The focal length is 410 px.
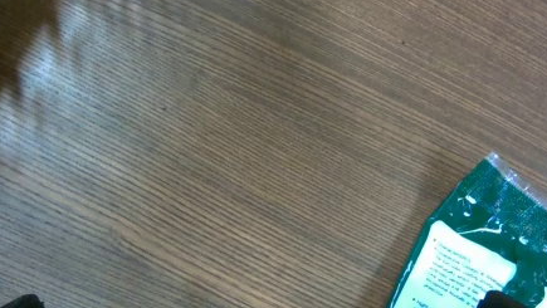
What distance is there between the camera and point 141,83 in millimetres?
216

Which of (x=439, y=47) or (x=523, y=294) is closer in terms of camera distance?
(x=523, y=294)

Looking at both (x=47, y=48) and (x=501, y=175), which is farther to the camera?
(x=501, y=175)

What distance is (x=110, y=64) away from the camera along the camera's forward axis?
21.5 centimetres

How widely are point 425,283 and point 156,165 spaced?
15.6 centimetres

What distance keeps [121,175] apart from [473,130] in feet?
0.668

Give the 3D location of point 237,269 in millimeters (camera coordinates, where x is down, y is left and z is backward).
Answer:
(61, 19, -213)

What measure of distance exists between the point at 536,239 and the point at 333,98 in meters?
0.140

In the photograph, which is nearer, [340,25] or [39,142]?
[39,142]

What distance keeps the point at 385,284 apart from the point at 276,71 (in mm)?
134

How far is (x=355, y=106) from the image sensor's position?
23.6cm

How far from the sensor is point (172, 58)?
221mm

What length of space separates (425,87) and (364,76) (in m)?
0.039

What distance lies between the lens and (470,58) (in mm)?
253

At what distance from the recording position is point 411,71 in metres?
0.245

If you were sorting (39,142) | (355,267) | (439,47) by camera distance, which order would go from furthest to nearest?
(439,47)
(355,267)
(39,142)

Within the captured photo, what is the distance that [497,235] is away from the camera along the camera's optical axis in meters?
0.227

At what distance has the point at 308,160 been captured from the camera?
0.745ft

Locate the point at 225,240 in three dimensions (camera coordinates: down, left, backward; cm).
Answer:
(4.6, 2.5, -21.3)

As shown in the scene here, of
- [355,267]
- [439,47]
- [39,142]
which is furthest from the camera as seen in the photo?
[439,47]

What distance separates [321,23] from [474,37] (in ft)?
0.318

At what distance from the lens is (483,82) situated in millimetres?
252

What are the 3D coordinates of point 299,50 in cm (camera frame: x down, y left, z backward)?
(-5.8, -1.5, -23.4)
